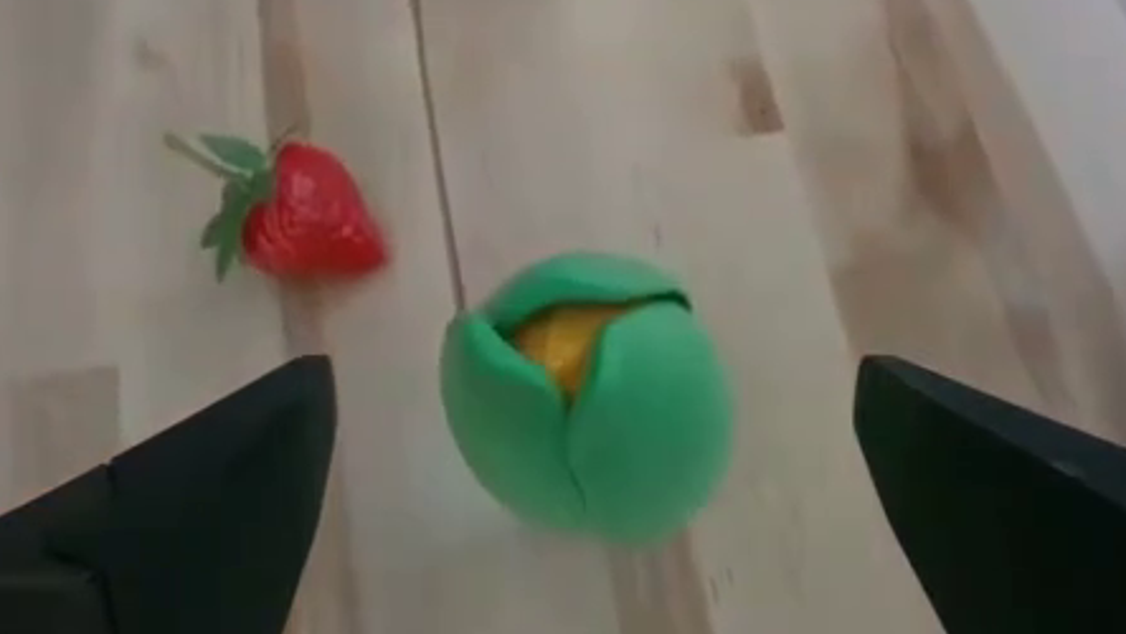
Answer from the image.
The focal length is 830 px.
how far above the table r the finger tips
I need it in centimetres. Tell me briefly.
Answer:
I'd estimate 8.2 cm.
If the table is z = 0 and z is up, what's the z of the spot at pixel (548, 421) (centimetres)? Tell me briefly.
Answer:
Its height is 8.4 cm.
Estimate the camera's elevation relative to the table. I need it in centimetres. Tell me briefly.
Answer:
The camera is at 19.2 cm.
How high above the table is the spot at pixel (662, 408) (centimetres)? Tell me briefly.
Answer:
Its height is 7.7 cm.
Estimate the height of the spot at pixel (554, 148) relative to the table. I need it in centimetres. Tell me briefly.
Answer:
It's 0.0 cm up.
